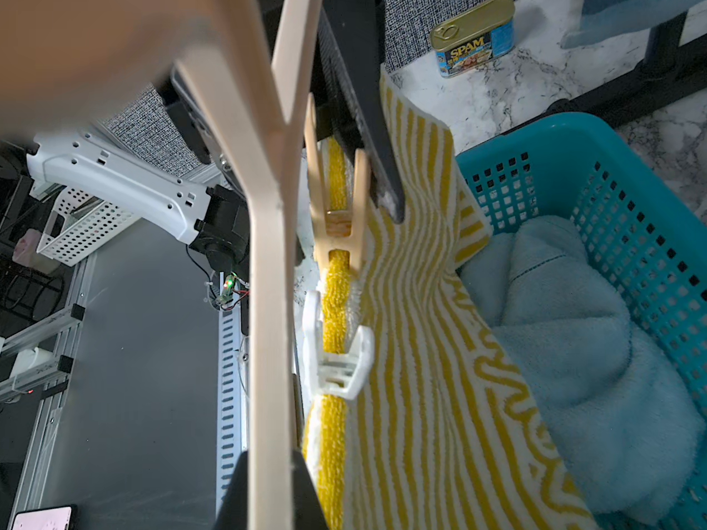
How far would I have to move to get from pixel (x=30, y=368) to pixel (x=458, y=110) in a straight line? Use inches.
About 36.5 in.

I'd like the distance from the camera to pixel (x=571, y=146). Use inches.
About 14.5 in.

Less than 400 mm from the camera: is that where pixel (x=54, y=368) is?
No.

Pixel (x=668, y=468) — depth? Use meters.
About 0.309 m.

